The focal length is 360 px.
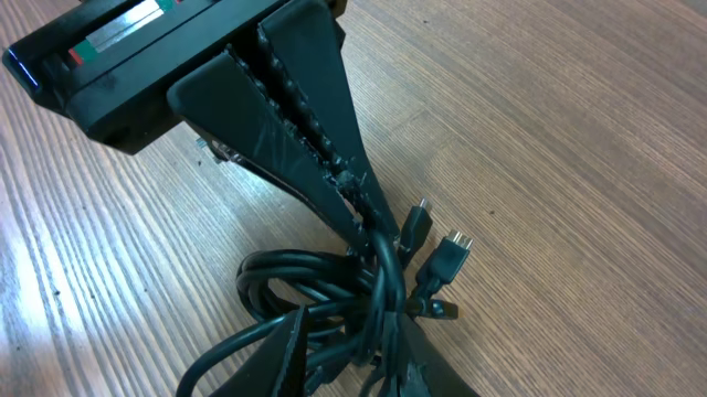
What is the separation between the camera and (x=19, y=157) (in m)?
0.306

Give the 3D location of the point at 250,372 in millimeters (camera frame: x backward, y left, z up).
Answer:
(-62, 17, -30)

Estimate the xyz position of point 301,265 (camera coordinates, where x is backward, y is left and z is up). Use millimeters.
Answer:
(-153, 21, -29)

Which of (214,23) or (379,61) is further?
(379,61)

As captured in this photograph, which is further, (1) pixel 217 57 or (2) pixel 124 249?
(2) pixel 124 249

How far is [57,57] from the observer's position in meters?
0.087

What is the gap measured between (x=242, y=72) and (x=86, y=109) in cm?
3.9

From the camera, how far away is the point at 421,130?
305mm

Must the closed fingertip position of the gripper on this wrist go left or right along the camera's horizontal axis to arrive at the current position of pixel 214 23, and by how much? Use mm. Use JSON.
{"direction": "left", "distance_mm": 35}

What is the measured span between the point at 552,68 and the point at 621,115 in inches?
2.77

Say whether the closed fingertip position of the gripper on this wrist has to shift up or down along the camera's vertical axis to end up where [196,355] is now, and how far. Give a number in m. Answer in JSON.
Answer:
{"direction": "down", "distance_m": 0.073}

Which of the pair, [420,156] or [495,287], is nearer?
[495,287]

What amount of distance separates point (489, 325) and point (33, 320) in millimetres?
324

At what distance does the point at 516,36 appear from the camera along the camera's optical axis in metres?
0.341

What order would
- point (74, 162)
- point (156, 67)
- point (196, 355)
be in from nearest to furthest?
point (156, 67)
point (196, 355)
point (74, 162)

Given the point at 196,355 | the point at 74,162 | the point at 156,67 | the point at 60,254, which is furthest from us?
the point at 74,162

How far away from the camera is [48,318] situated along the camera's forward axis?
10.05 inches

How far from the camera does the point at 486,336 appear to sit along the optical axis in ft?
0.799

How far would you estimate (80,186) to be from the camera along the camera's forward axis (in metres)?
0.293

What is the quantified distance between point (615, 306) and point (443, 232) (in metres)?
0.128

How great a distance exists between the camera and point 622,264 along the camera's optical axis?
25.9cm

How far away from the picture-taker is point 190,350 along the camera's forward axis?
9.65 inches

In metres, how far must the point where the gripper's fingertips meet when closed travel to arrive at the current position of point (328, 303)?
0.055

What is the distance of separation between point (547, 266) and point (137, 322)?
298mm

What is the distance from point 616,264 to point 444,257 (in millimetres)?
165

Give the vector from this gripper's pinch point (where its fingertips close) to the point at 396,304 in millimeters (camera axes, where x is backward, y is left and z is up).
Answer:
(-24, -16, -1)

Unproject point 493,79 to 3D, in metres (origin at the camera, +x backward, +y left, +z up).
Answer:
(-0.323, -0.130, 0.107)
